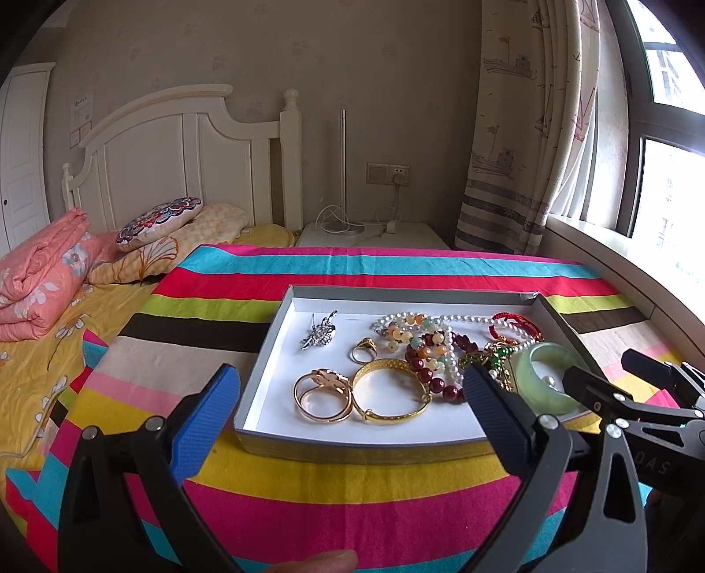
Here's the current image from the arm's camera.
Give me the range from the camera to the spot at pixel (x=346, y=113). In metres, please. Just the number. 0.900
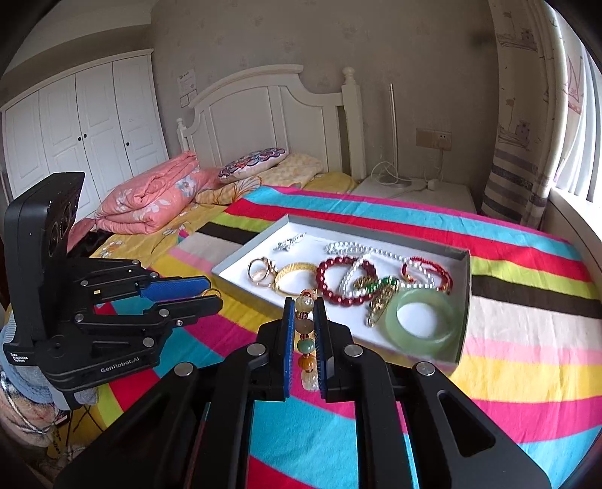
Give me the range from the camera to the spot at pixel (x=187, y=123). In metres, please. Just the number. 1.601
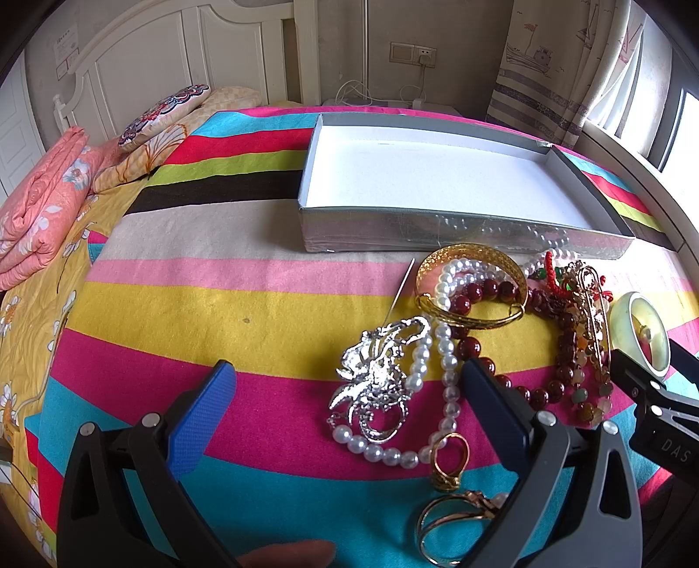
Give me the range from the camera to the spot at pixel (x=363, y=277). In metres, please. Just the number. 0.146
